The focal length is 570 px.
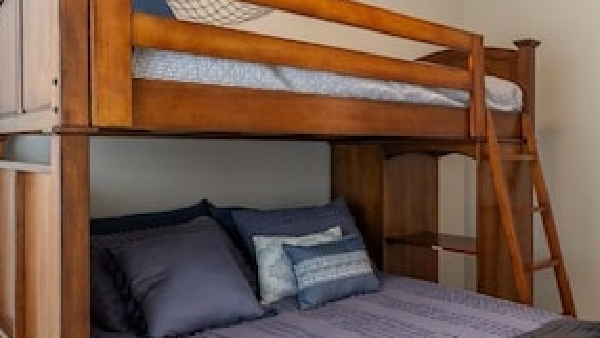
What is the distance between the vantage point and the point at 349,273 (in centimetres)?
241

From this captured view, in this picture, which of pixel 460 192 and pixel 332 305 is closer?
pixel 332 305

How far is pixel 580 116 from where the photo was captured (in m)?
3.18

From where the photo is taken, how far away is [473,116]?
2.28 m

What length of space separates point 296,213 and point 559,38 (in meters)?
1.97

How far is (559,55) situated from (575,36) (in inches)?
5.9

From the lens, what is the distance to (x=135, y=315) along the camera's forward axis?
2.06 metres

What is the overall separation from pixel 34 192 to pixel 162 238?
645 mm

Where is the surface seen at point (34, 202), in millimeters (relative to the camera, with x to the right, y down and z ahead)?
(-671, 85, 1683)

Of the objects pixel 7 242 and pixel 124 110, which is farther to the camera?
pixel 7 242

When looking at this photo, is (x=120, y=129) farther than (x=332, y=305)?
No

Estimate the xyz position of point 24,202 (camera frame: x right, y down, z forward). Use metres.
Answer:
(-0.74, 0.09, 1.79)

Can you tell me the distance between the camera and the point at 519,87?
2.64 metres

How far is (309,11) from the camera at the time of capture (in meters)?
1.71

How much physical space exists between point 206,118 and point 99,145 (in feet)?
3.85

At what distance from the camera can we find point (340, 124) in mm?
1815

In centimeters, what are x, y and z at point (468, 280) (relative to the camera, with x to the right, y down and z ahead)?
(117, 77, 382)

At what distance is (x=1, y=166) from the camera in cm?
204

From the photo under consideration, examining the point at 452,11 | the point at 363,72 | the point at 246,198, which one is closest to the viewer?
the point at 363,72

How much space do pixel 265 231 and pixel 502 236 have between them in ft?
3.49

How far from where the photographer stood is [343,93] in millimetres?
1820

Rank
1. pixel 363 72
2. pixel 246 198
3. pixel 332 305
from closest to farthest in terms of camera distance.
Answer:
pixel 363 72, pixel 332 305, pixel 246 198

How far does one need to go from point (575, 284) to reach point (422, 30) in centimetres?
210
